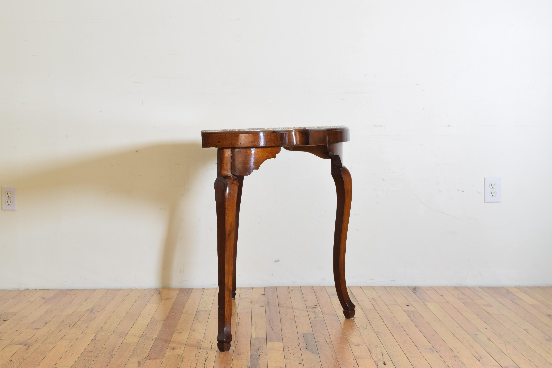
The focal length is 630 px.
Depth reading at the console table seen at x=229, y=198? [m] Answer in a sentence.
The picture puts the console table seen at x=229, y=198 at a depth of 2.18 m.

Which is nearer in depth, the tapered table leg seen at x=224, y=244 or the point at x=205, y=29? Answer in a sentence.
In the comparison between the tapered table leg seen at x=224, y=244 and the point at x=205, y=29, the closer to the camera is the tapered table leg seen at x=224, y=244.

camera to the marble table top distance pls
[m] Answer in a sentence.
From the viewpoint of this photo, the marble table top is 2.26 m away.

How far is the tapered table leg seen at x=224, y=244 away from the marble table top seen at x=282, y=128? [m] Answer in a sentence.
As the crow flies, the tapered table leg seen at x=224, y=244 to the marble table top seen at x=282, y=128 is 0.46 m.

